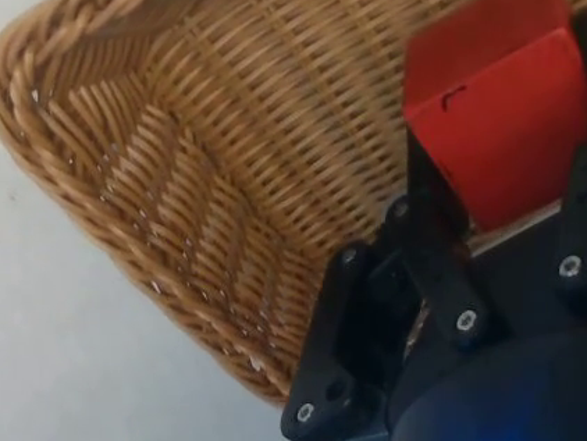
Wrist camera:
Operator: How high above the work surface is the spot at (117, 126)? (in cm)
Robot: 3.7 centimetres
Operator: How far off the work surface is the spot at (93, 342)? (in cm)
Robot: 0.0 centimetres
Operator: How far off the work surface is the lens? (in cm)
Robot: 30.3 centimetres
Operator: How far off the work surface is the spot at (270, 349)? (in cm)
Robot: 5.5 centimetres
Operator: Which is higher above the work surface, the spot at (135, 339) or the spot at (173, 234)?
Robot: The spot at (173, 234)
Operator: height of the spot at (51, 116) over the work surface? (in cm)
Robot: 5.6 centimetres
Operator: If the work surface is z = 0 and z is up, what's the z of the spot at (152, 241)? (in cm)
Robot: 5.8 centimetres
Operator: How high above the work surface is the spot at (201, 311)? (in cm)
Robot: 6.4 centimetres
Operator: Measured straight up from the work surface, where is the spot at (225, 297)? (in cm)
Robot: 5.2 centimetres
